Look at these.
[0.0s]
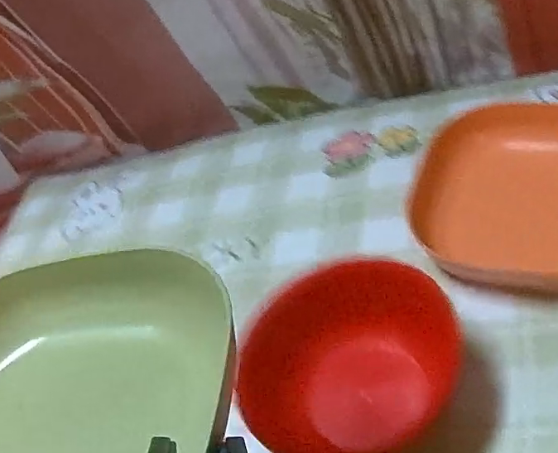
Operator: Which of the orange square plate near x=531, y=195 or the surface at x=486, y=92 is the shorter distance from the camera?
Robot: orange square plate near x=531, y=195
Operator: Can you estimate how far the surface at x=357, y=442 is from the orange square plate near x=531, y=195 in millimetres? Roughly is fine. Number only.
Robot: 196
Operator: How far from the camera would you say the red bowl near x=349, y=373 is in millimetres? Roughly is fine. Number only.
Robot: 345
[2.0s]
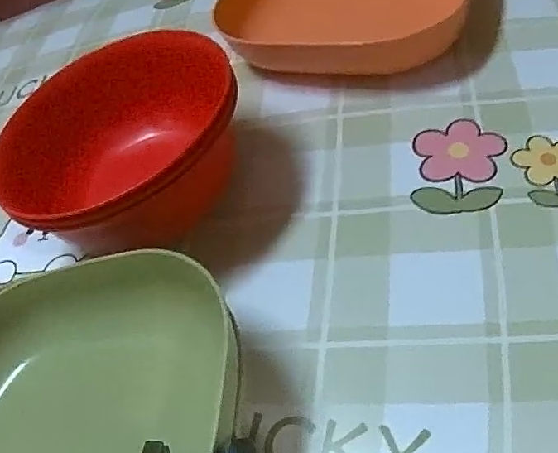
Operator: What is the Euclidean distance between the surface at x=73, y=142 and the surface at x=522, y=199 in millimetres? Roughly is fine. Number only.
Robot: 212
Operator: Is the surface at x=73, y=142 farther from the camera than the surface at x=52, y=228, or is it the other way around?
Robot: surface at x=73, y=142
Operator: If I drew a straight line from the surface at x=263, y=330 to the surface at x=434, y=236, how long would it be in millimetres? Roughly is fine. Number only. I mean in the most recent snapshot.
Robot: 78
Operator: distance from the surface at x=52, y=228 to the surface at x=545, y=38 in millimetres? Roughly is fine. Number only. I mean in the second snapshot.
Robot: 263
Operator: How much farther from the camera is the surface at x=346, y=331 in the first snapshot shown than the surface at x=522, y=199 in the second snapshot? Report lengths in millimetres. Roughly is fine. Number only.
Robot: 105
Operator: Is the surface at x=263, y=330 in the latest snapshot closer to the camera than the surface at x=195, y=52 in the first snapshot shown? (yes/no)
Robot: yes
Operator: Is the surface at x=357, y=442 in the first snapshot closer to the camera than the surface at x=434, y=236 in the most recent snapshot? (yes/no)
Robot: no
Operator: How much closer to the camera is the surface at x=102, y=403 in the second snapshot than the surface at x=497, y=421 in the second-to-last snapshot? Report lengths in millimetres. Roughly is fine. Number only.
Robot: 103
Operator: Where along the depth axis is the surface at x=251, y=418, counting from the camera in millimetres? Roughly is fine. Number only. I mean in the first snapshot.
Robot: 298
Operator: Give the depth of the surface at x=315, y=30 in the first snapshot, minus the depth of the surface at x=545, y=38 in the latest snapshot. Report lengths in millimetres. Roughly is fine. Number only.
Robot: 230
